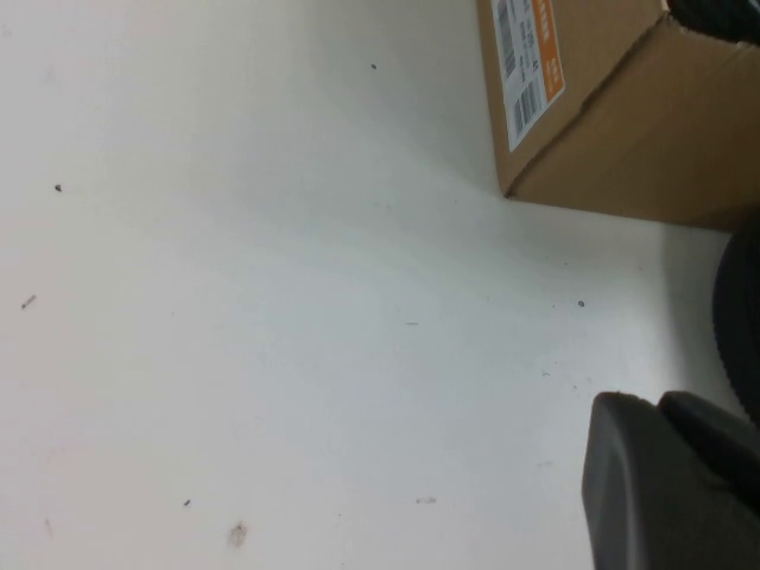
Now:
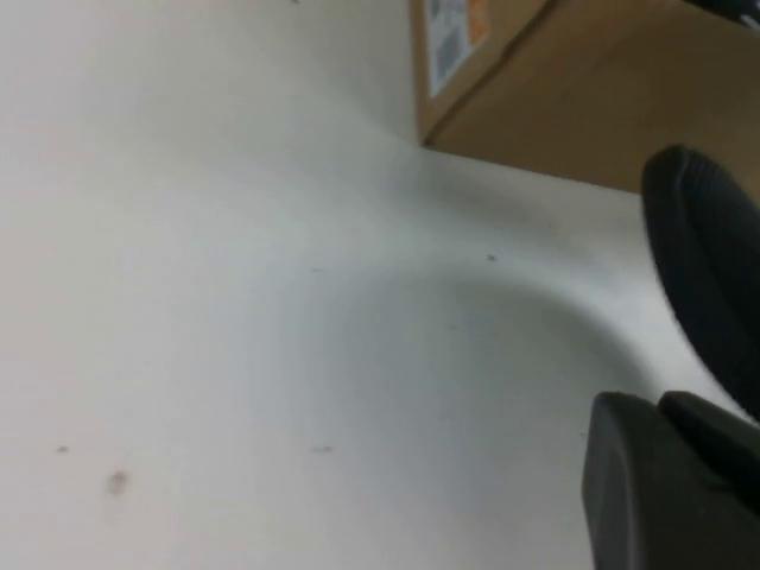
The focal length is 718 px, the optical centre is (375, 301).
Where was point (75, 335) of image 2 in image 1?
[194, 396]
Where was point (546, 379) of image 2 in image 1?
hidden
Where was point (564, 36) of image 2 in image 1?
[641, 88]
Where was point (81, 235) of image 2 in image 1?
[196, 303]
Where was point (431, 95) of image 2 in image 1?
[511, 149]
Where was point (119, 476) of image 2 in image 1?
[239, 529]
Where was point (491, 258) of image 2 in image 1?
[579, 304]
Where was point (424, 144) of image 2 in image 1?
[506, 196]
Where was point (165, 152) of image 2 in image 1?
[266, 222]
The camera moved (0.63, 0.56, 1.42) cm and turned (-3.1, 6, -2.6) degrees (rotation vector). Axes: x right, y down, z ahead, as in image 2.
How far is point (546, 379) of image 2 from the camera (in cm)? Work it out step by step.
In image 1: hidden, so can't triangulate
Depth ≈ 34.0 cm
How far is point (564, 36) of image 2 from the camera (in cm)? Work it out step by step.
In image 1: (641, 88)
Lens distortion: small
Without the rotation = (641, 88) rotated by (3.1, -6, 2.6) degrees = (572, 63)
Disparity in y = 63 - 36 = 27 px
Pixels from centre = 63 - 301 = -238 px
Depth = (focal length · move down - pixels from centre · move ahead) / disparity = (718 · 0.56 - (-238) · 1.42) / 27 = (402.08 - (-337.96)) / 27 = 740.04 / 27 = 27.4 cm
